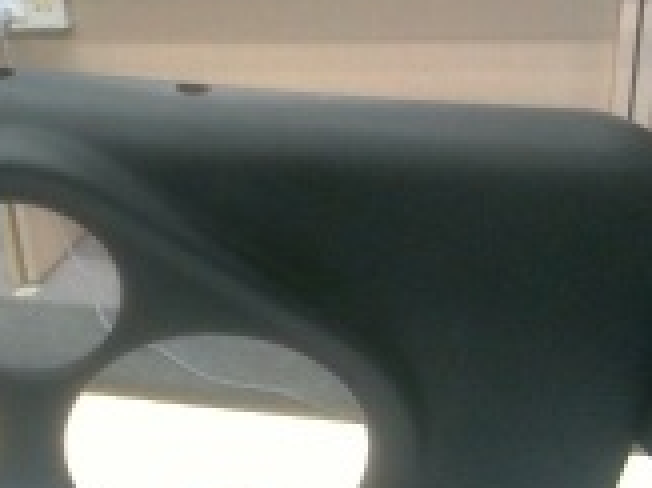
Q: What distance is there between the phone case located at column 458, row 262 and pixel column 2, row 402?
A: 4.6 centimeters
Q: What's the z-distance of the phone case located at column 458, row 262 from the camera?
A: 8.3 centimeters
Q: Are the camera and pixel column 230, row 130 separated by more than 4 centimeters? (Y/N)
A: Y
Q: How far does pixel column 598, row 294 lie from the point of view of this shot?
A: 8.6 centimeters
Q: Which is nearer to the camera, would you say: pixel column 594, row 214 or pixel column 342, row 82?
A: pixel column 594, row 214
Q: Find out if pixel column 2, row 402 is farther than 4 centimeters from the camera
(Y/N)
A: Y
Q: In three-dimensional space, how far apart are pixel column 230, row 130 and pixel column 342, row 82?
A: 154.9 centimeters
